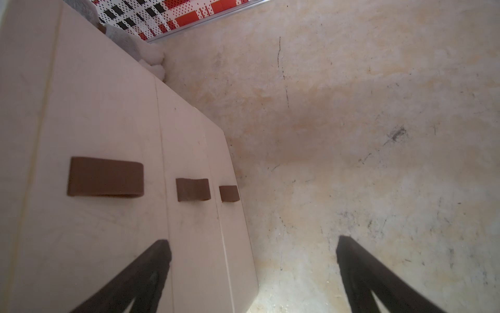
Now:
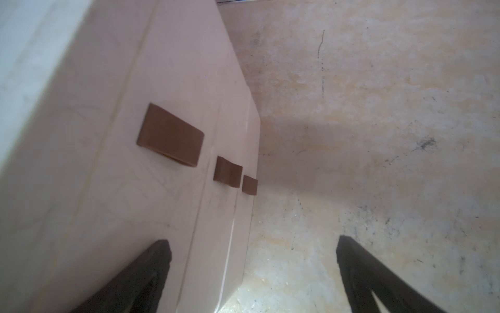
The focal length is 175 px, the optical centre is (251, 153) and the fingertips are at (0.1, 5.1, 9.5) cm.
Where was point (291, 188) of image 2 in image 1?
[271, 206]
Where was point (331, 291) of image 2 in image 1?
[325, 307]
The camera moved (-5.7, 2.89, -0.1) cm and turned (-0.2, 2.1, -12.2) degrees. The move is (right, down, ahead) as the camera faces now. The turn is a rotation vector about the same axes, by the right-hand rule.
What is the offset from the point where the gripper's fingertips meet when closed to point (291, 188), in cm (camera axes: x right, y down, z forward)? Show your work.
In image 1: (271, 206)
Lens distortion: small
With the camera's turn undone = (271, 206) rotated by (0.2, -2.1, 12.2) degrees = (253, 208)
Shift in x = 253 - 291 = -38 px
Pixels from centre = 253 - 251 = 2 px
Depth = (focal length · move right - pixels from centre · move ahead) / shift = (175 · (-5.7) - 2 · (-0.1)) / (-38) = (-997.5 - (-0.2)) / (-38) = -997.3 / (-38) = 26.2 cm
Right of the camera ≈ 5.9 cm
Down from the camera ≈ 4.8 cm
Offset = (right, down, depth) - fingertips = (5.9, 4.8, 26.2) - (0.1, 5.1, 9.5) = (5.8, -0.3, 16.7) cm
If I closed now, would that point be between the fingertips? no
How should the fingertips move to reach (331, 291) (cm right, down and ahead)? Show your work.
In image 1: (325, 307)
Lens distortion: small
With the camera's turn undone = (325, 307) rotated by (0.2, -2.1, 12.2) degrees = (284, 316)
Shift in x = 284 - 331 = -47 px
Pixels from centre = 284 - 251 = 33 px
Depth = (focal length · move right - pixels from centre · move ahead) / shift = (175 · (-5.7) - 33 · (-0.1)) / (-47) = (-997.5 - (-3.3)) / (-47) = -994.2 / (-47) = 21.2 cm
Right of the camera ≈ 9.7 cm
Down from the camera ≈ 15.5 cm
Offset = (right, down, depth) - fingertips = (9.7, 15.5, 21.2) - (0.1, 5.1, 9.5) = (9.6, 10.4, 11.7) cm
If I closed now, would that point be between the fingertips? no
